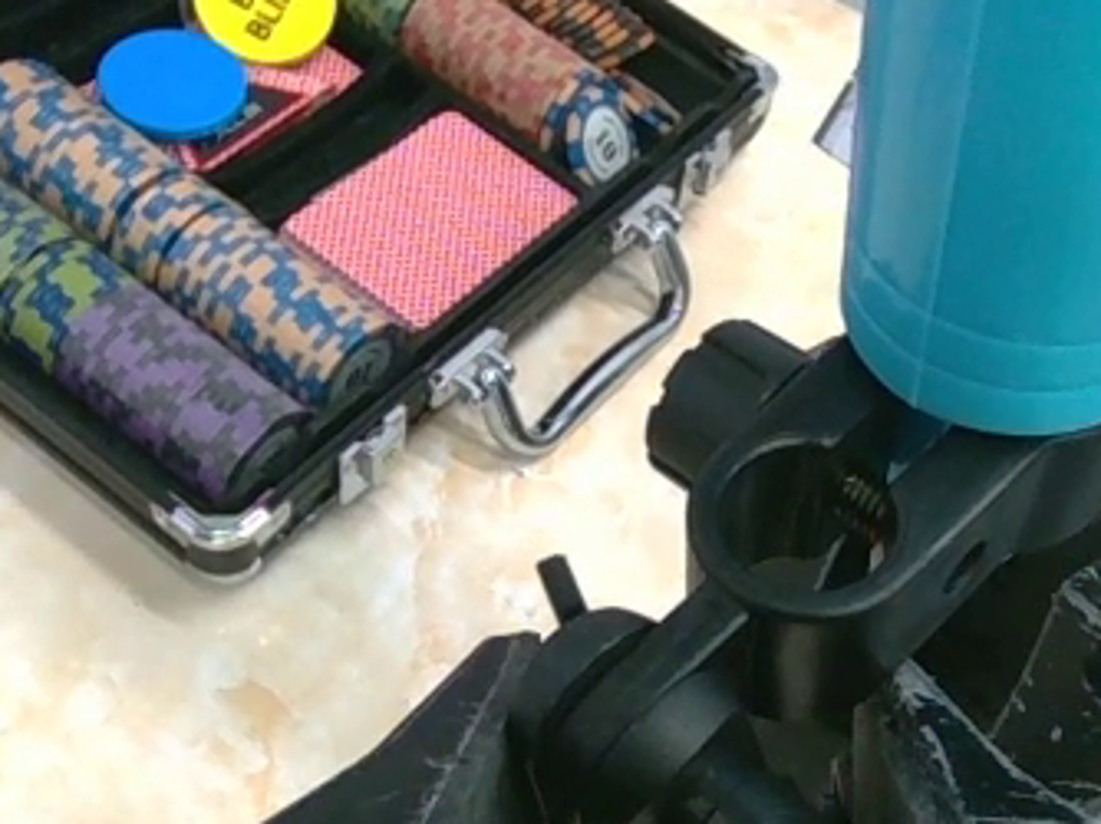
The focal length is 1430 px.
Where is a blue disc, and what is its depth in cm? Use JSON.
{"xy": [169, 74], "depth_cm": 49.8}
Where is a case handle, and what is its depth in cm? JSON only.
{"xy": [479, 370], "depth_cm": 45.0}
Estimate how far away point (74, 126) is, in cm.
44.7
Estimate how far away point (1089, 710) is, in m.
0.185
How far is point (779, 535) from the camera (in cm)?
12.9
